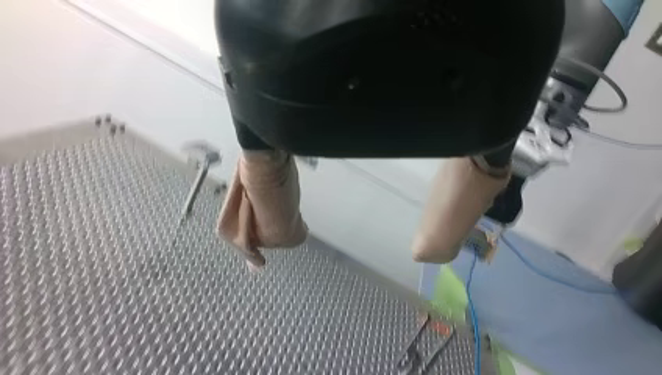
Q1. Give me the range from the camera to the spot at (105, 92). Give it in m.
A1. Around 1.328 meters.

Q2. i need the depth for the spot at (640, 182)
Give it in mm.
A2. 1433 millimeters, roughly.

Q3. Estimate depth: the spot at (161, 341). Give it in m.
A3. 0.499 meters or so.

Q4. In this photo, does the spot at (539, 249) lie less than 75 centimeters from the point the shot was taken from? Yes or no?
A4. no

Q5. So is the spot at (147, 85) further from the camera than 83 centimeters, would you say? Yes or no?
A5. yes

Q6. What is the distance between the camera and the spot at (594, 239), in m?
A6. Its depth is about 1.501 meters.

